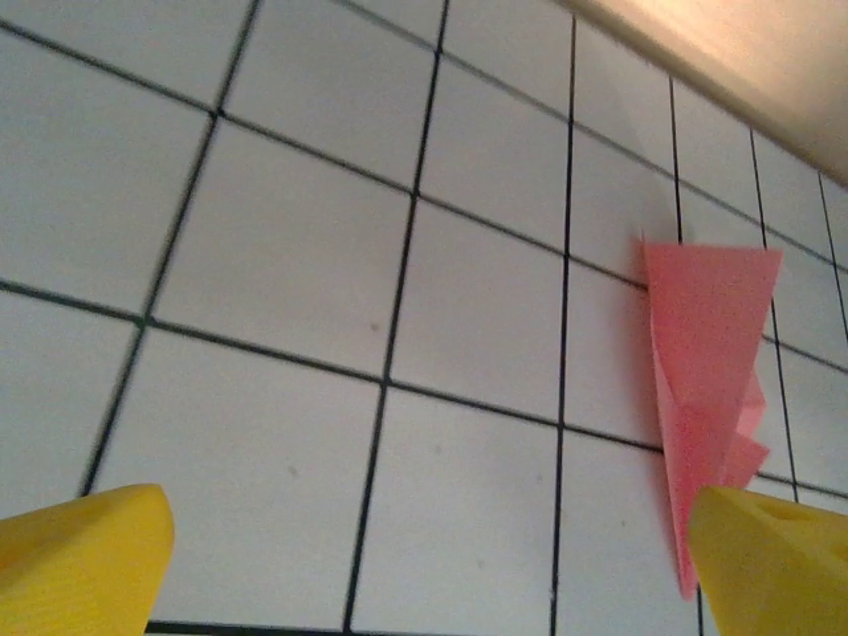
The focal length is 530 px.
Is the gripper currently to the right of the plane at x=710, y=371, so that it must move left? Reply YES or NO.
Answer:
NO
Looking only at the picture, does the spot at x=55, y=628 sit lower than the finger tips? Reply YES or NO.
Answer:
YES
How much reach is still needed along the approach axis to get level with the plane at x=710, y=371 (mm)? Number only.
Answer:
191
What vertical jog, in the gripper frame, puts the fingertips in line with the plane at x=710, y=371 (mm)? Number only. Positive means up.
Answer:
-89
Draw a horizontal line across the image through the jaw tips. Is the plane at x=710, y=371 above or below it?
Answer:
above
